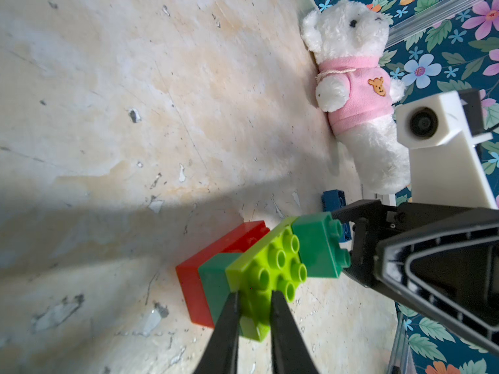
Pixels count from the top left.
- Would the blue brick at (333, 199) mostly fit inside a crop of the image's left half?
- No.
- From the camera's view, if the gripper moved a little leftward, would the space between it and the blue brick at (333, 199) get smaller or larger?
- Larger.
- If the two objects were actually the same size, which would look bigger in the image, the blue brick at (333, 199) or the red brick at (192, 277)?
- The red brick.
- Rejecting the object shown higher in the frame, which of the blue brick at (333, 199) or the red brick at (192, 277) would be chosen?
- The red brick.
